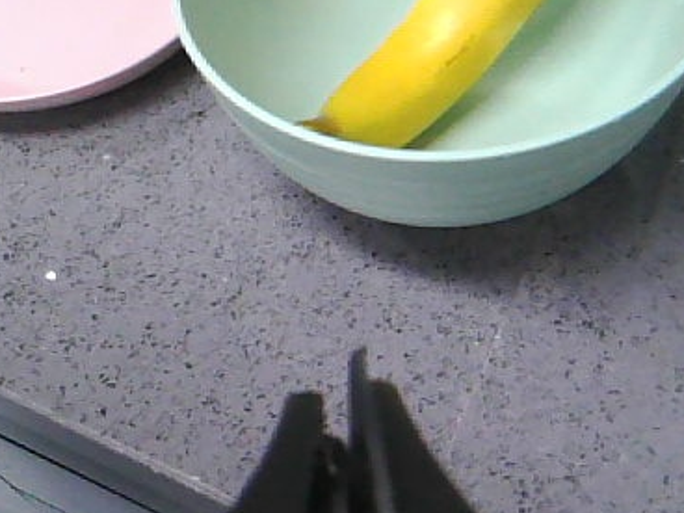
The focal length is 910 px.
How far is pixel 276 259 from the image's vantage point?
0.370 meters

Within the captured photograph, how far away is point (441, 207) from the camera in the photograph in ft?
0.989

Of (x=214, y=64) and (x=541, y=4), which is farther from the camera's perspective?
(x=541, y=4)

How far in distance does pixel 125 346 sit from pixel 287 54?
0.138 metres

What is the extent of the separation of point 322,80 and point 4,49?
0.552ft

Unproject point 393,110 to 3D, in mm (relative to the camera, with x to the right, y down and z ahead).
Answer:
(20, -58, 361)

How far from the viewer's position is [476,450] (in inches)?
12.64

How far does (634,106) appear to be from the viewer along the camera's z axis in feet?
0.887

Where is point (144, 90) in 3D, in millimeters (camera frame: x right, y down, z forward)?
(-93, -78, 427)

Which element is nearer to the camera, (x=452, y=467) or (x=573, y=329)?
(x=452, y=467)

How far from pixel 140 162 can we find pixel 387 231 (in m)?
0.117

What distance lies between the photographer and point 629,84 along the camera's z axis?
0.360 m

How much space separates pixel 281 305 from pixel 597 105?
0.152 m

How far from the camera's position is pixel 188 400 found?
341 mm

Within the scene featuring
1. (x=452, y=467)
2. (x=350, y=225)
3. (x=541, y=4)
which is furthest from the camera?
(x=541, y=4)

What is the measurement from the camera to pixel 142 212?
389 mm

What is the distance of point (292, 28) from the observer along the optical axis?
0.390m

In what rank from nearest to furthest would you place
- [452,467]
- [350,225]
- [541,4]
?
1. [452,467]
2. [350,225]
3. [541,4]

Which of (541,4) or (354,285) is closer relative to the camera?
(354,285)

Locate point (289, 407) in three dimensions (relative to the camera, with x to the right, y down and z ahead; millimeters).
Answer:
(-6, 18, 109)

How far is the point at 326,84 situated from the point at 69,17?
151 mm

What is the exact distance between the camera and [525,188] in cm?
29.2

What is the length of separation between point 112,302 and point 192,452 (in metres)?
0.074
